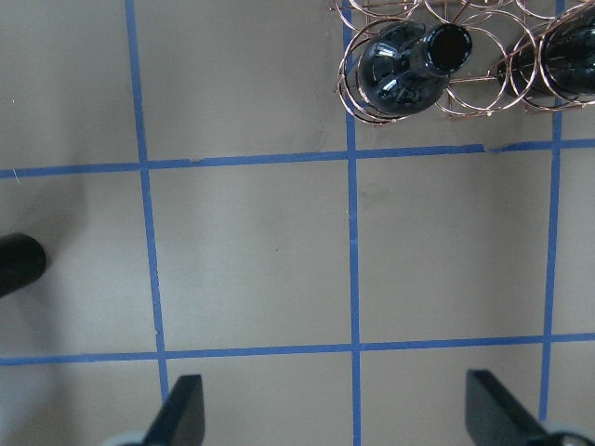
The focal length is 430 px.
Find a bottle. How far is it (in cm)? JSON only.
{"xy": [407, 64], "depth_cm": 28.9}
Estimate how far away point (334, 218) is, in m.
0.509
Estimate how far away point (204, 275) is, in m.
0.521
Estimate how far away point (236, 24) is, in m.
0.476
